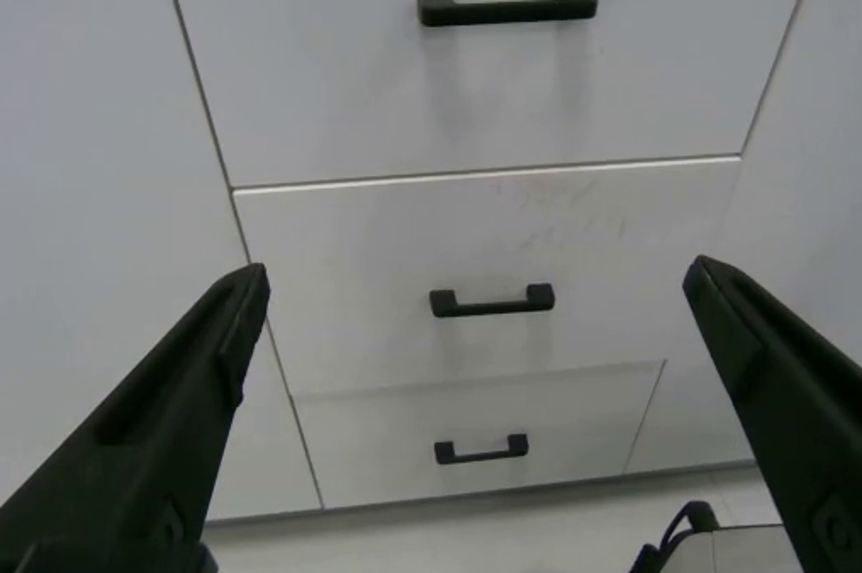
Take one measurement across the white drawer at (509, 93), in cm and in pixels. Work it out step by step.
Physical size ≈ 36.3 cm
Endpoints: (206, 93), (761, 93)
Size in pixels = 761 − 206 = 555 px
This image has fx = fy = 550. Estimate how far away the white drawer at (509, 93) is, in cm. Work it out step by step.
Depth = focal length × physical size ÷ size in pixels = 550 × 36.3 ÷ 555 = 36.0 cm
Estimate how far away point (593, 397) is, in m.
0.57
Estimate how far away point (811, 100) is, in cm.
37.5
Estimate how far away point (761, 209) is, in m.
0.43
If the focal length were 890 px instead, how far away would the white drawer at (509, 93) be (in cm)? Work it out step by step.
Depth = focal length × physical size ÷ size in pixels = 890 × 36.3 ÷ 555 = 58.2 cm
